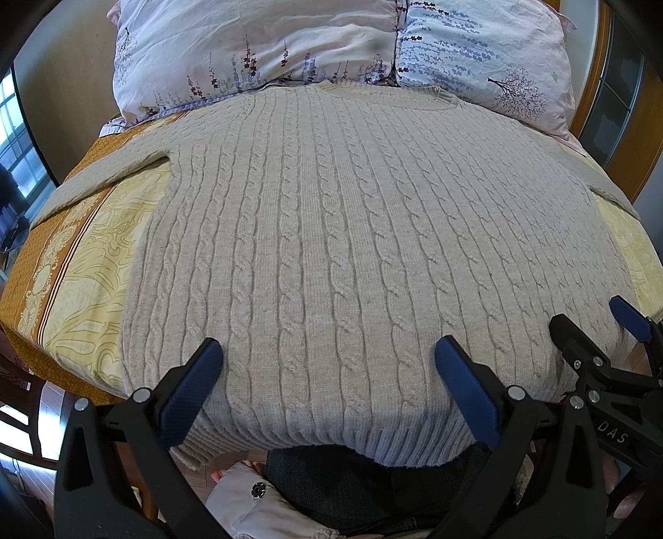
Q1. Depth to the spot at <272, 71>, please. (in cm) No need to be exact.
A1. Its depth is about 30 centimeters.

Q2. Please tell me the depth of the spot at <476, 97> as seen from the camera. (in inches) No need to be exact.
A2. Around 12 inches.

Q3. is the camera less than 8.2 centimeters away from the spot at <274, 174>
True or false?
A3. False

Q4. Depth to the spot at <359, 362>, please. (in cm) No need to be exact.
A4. 11 centimeters from the camera.

